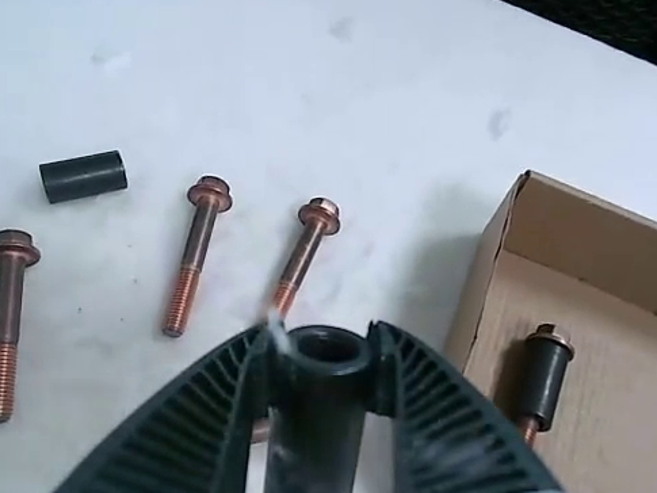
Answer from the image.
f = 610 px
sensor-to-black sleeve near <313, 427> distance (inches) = 4.8
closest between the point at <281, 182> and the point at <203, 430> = point at <203, 430>
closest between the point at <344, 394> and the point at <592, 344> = point at <344, 394>
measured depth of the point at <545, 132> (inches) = 14.8
